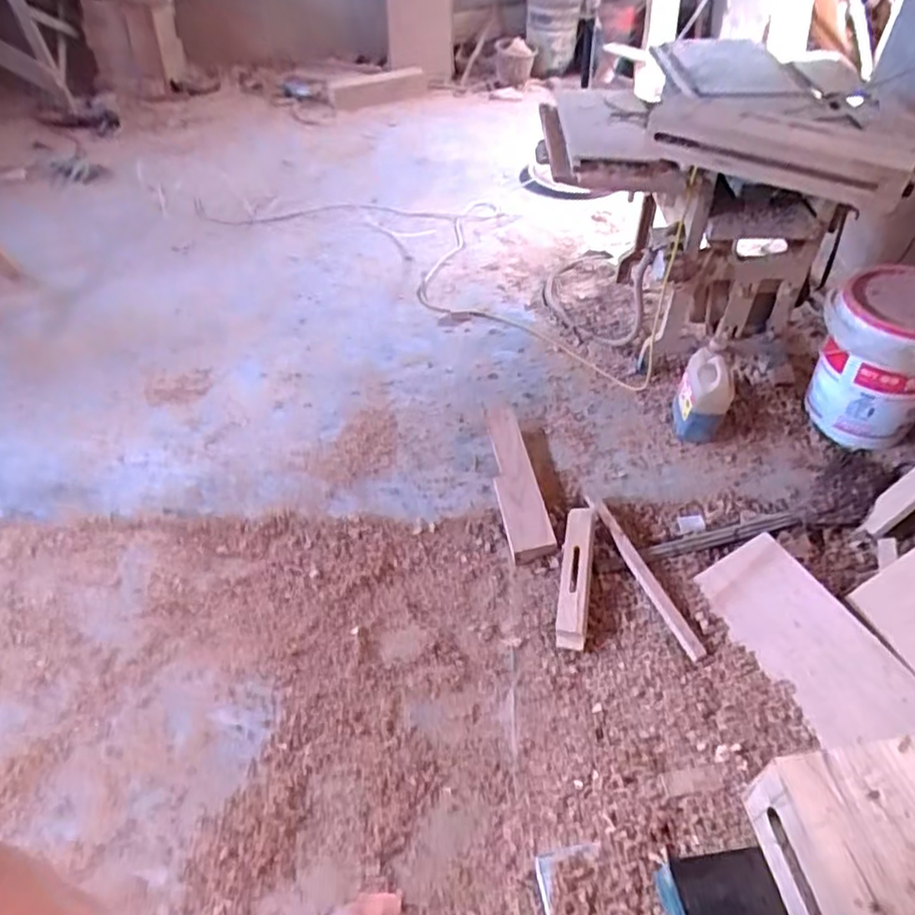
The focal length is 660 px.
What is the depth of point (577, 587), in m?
1.49
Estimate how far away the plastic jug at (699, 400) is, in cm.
174.6
